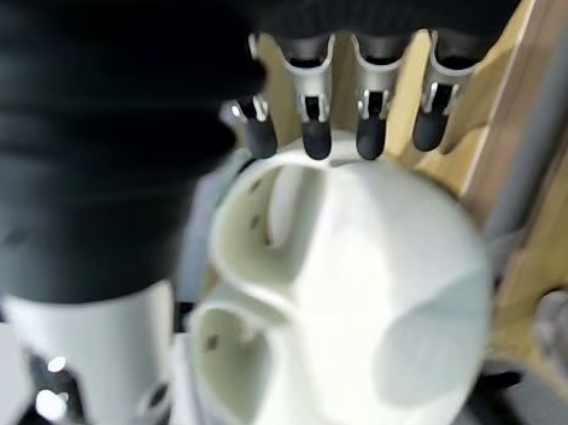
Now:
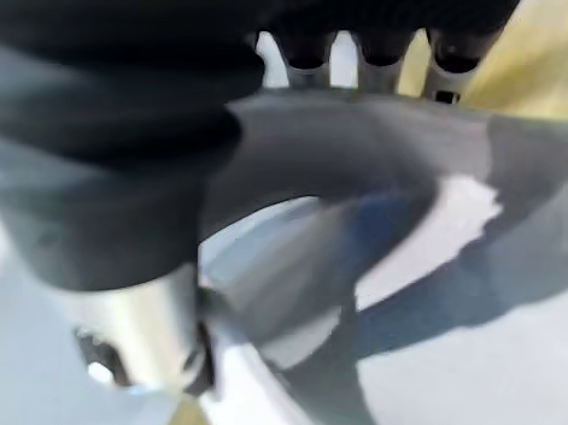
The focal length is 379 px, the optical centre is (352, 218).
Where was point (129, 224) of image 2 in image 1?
on the gripper
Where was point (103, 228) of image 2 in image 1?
on the gripper
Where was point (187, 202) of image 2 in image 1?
on the gripper
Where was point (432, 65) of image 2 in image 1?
on the gripper
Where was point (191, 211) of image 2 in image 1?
on the gripper
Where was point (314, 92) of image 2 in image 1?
moved
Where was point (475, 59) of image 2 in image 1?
on the gripper
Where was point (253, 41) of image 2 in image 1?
on the gripper
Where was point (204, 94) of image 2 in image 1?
on the gripper
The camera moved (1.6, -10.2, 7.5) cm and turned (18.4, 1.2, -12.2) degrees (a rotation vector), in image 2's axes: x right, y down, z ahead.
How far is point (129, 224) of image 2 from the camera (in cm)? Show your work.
In image 1: it moves with the camera, so can't triangulate
Depth ≈ 5.5 cm
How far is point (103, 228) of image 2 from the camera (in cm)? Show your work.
In image 1: it moves with the camera, so can't triangulate
Depth ≈ 5.4 cm
